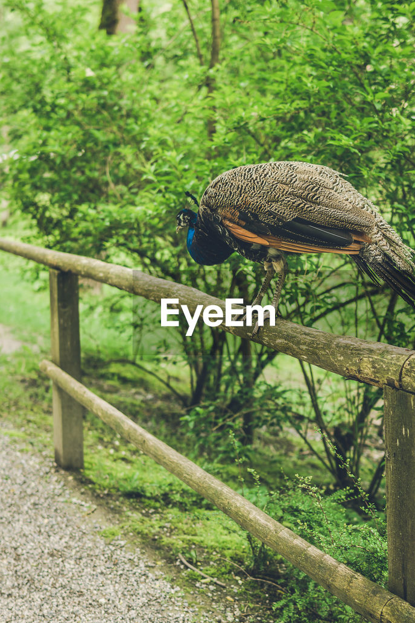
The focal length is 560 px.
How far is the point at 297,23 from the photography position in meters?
3.08

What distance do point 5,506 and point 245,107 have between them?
2730 millimetres

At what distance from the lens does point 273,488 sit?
11.7 feet

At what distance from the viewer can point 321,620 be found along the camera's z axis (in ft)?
7.96

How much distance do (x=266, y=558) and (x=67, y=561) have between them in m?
1.00

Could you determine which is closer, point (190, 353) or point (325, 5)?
point (325, 5)

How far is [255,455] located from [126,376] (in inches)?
89.1

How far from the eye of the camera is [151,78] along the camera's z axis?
4.85 metres

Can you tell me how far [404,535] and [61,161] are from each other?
382cm

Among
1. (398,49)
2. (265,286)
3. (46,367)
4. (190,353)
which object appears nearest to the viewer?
(265,286)

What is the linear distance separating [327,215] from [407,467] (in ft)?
3.10

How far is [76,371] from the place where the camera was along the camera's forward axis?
372 centimetres

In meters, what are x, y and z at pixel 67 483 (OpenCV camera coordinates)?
(-0.90, 1.10, 3.56)

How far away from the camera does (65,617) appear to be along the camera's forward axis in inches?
94.3

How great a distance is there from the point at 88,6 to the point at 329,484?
533 cm

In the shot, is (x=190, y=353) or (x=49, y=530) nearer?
(x=49, y=530)

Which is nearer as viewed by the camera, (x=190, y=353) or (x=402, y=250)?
(x=402, y=250)

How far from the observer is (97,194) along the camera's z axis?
4.74 metres

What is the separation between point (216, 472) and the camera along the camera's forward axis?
3.96 m

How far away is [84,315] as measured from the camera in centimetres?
536

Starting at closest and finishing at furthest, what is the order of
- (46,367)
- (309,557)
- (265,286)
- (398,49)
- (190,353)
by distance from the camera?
1. (309,557)
2. (265,286)
3. (398,49)
4. (46,367)
5. (190,353)

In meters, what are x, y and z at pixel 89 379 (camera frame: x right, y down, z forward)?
(-1.24, 0.71, 5.85)

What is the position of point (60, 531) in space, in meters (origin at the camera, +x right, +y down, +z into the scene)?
(-0.81, 1.20, 3.05)
